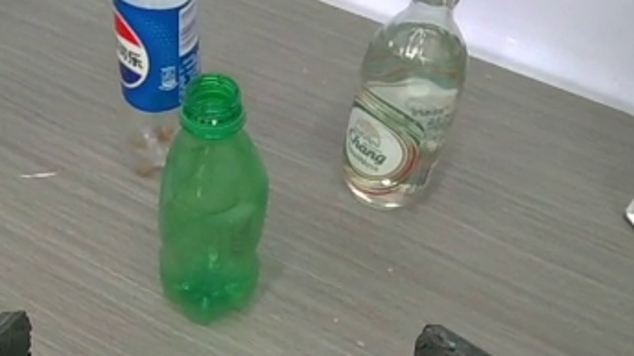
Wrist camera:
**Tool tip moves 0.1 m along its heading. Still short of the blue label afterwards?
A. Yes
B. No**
A. Yes

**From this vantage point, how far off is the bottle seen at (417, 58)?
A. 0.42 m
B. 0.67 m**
A. 0.42 m

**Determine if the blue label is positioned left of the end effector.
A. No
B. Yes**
B. Yes

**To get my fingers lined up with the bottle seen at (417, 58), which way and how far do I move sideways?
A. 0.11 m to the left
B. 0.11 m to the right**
B. 0.11 m to the right

